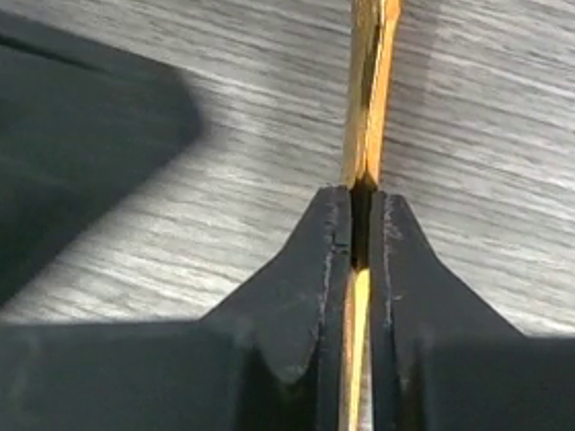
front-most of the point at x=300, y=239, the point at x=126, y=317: point at x=300, y=239
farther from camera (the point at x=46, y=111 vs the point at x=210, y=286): point at x=210, y=286
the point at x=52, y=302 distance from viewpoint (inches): 7
